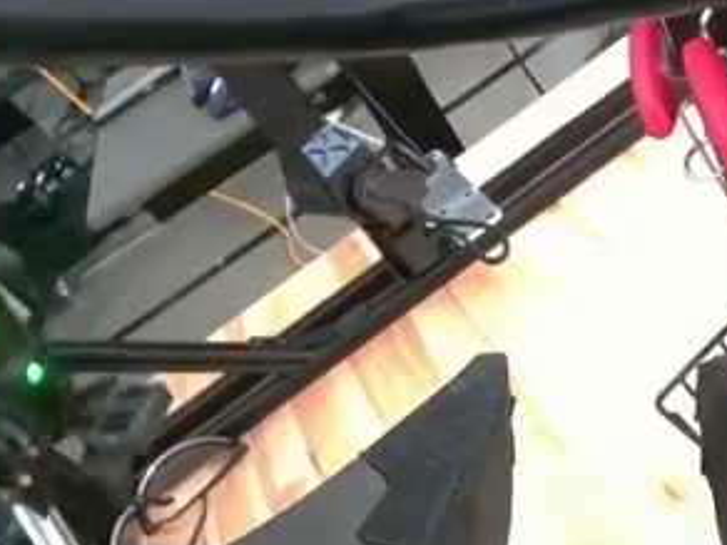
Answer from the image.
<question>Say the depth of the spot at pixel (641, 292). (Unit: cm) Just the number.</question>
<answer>60.4</answer>
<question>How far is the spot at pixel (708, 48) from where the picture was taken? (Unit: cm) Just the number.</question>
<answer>28.7</answer>
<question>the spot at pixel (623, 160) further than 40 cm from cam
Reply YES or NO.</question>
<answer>YES.</answer>
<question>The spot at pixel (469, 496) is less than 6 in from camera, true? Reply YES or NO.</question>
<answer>YES.</answer>
